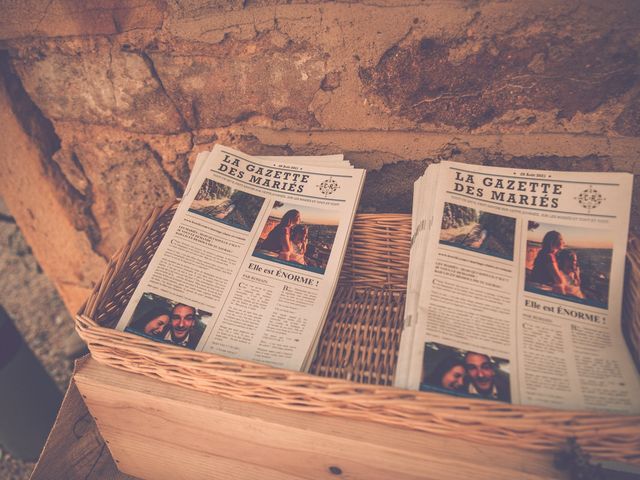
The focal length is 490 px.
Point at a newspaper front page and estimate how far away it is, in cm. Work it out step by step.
Position in the image: (522, 290)
Edges: (508, 170), (536, 404)
Size in pixels = sqrt((536 - 508)^2 + (404 - 170)^2) = 236 px
Real size: about 25.7 cm
Depth = focal length * real size / size in pixels = 490 * 25.7 / 236 = 53.4 cm
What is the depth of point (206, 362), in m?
0.484
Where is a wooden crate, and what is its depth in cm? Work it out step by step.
Position in the image: (316, 406)
Edges: (80, 370), (636, 418)
Size in pixels = sqrt((636 - 80)^2 + (418 - 370)^2) = 558 px
Real size: about 56.4 cm
Depth = focal length * real size / size in pixels = 490 * 56.4 / 558 = 49.5 cm
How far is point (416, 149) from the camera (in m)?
0.690
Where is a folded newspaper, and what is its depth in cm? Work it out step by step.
Position in the image: (249, 257)
Edges: (171, 343), (341, 155)
Size in pixels = sqrt((341 - 171)^2 + (343 - 155)^2) = 253 px
Real size: about 31.0 cm
Depth = focal length * real size / size in pixels = 490 * 31.0 / 253 = 60.0 cm
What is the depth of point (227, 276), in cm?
59.1
